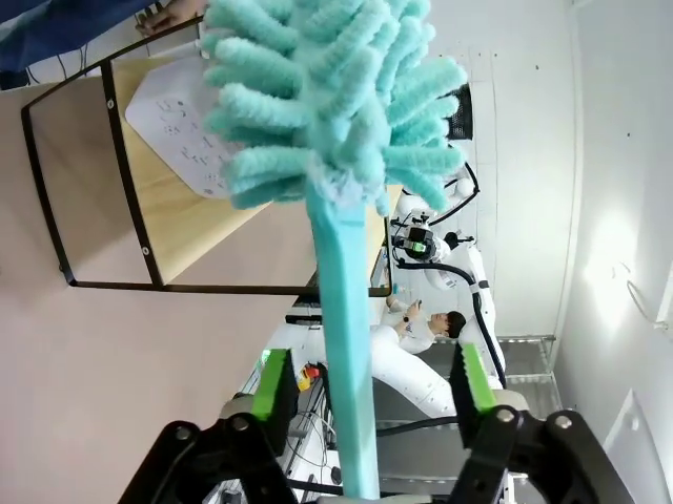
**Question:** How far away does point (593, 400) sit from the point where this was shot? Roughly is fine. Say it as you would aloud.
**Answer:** two hundred sixty-two centimetres

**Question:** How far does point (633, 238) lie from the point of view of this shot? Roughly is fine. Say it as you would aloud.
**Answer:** two hundred thirteen centimetres

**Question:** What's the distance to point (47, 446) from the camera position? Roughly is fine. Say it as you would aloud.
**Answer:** thirty centimetres

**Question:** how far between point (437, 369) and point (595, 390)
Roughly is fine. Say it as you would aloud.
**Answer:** one hundred sixty-eight centimetres

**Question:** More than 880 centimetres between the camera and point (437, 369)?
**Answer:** no

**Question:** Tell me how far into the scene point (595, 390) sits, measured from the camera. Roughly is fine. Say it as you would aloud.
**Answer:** two hundred sixty-two centimetres

